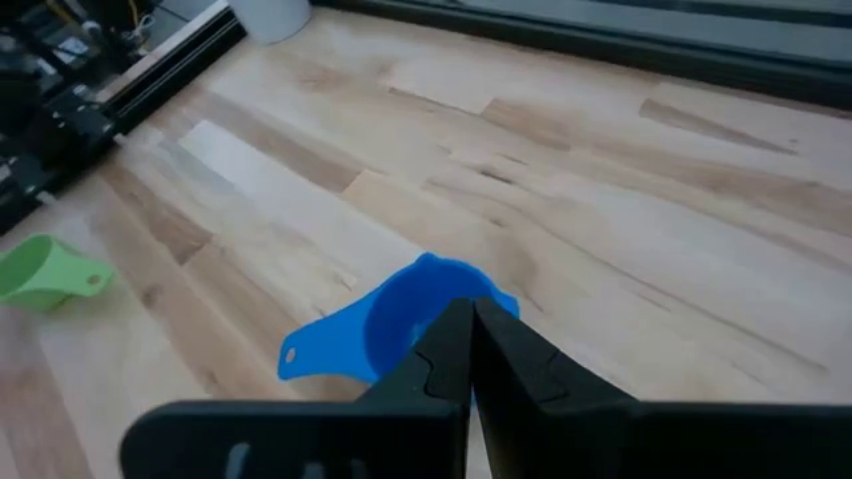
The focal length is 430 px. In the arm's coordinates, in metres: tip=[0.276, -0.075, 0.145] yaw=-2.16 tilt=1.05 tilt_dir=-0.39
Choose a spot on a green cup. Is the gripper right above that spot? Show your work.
Green cup: pixel (48, 274)
Going straight down, the gripper lands at: (548, 445)
Offset right in the picture: about -0.397 m
Offset up in the picture: about 0.152 m
Picture right, in the arm's axes = (cos(yaw), sin(yaw)) = (cos(-2.16), sin(-2.16)) = (-0.556, -0.831)
Picture up, in the arm's axes = (-sin(yaw), cos(yaw)) = (0.831, -0.556)
Move = offset right * picture right + offset up * picture up = -0.397 * (-0.556, -0.831) + 0.152 * (0.831, -0.556) = (0.347, 0.245) m
Target = tip + move = (0.276, -0.075) + (0.347, 0.245) = (0.623, 0.170) m
Length of the move = sqrt(0.347^2 + 0.245^2) = 0.425 m
Lined up (within 0.02 m)? 0.425 >= 0.02, so no
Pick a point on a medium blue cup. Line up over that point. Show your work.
Medium blue cup: pixel (356, 343)
Going straight down, the gripper lands at: (548, 445)
Offset right in the picture: about -0.089 m
Offset up in the picture: about 0.047 m
Picture right, in the arm's axes = (cos(yaw), sin(yaw)) = (cos(-2.16), sin(-2.16)) = (-0.556, -0.831)
Picture up, in the arm's axes = (-sin(yaw), cos(yaw)) = (0.831, -0.556)
Move = offset right * picture right + offset up * picture up = -0.089 * (-0.556, -0.831) + 0.047 * (0.831, -0.556) = (0.089, 0.048) m
Target = tip + move = (0.276, -0.075) + (0.089, 0.048) = (0.365, -0.027) m
Length of the move = sqrt(0.089^2 + 0.048^2) = 0.101 m
Already lined up (within 0.02 m)? 0.101 >= 0.02, so no
